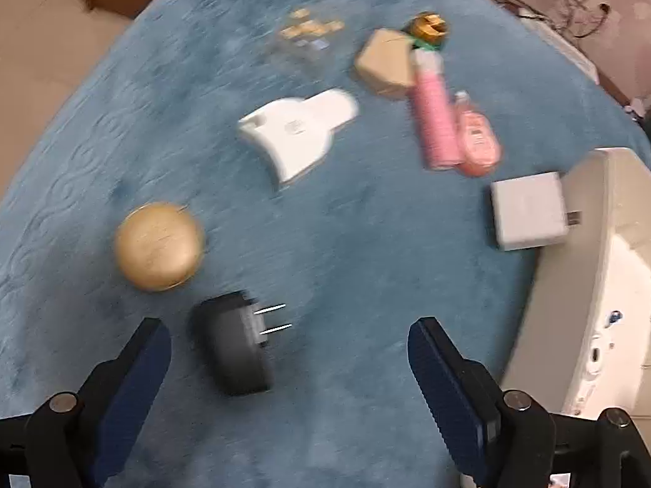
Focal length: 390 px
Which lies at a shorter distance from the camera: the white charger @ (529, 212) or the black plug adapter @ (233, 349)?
the black plug adapter
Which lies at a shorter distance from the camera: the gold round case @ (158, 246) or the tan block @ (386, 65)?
the gold round case
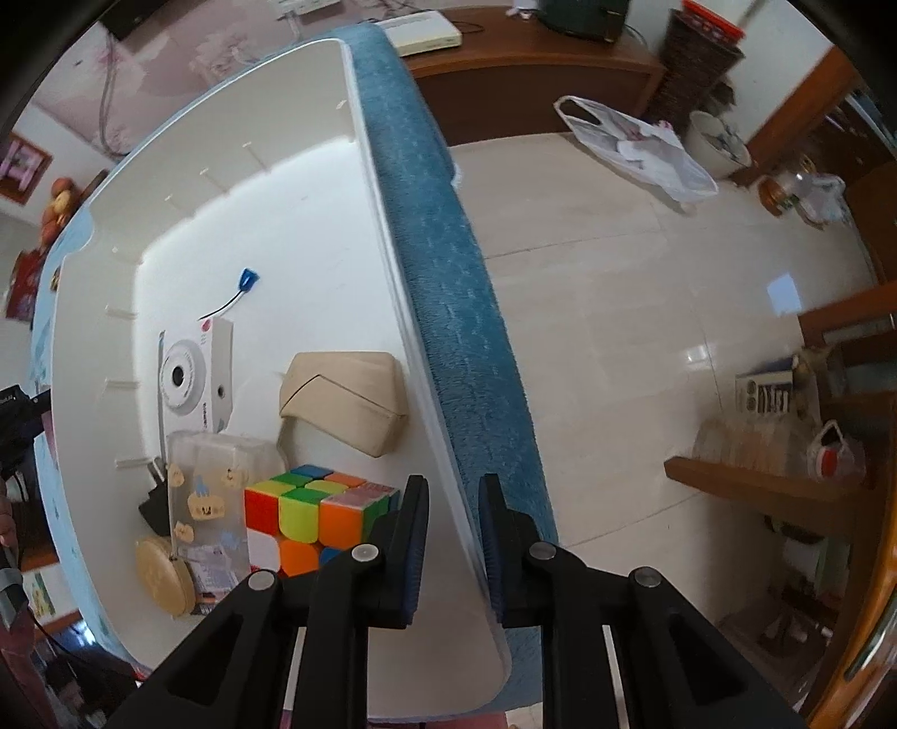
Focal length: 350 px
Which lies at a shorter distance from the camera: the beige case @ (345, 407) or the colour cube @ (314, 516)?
the colour cube
